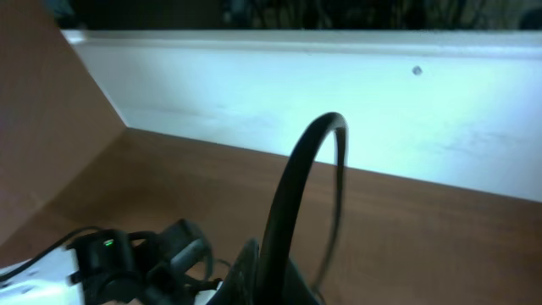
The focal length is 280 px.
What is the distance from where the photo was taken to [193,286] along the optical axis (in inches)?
17.47

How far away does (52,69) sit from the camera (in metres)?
0.871

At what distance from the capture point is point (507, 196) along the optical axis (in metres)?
0.703

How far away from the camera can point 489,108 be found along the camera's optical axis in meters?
0.569

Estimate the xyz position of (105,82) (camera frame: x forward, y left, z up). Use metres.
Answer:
(1.016, 0.608, 0.258)

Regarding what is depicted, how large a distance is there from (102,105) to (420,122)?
3.558 ft

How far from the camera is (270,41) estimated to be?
0.668 m

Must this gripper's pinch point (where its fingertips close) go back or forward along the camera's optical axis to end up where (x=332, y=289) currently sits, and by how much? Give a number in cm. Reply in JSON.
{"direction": "forward", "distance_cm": 51.1}

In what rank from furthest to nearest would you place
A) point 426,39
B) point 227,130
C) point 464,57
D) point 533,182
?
1. point 227,130
2. point 533,182
3. point 426,39
4. point 464,57

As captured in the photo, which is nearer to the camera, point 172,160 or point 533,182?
point 533,182

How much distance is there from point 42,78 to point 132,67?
0.875ft

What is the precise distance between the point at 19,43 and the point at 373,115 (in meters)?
1.012

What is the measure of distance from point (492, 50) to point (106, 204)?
3.512ft

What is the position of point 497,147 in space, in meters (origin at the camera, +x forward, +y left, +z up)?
(0.620, -0.522, 0.009)

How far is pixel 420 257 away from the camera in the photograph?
627mm

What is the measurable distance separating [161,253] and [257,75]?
512 mm

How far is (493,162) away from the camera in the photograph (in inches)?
25.59

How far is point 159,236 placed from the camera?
15.22 inches

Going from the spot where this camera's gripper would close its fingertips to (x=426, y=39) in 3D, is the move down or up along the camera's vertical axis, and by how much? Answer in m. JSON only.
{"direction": "up", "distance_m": 0.266}

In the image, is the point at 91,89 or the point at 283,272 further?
the point at 91,89

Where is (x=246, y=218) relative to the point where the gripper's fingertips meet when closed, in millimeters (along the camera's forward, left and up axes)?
(674, 63, -151)

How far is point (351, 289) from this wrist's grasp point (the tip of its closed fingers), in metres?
0.600

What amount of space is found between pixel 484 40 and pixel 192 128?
0.859m

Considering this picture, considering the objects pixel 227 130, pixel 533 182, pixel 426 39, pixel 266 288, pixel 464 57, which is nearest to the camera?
pixel 266 288

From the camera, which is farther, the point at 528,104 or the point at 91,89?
the point at 91,89

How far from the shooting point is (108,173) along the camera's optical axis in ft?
3.227

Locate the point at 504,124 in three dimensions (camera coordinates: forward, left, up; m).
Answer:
(0.579, -0.502, 0.059)
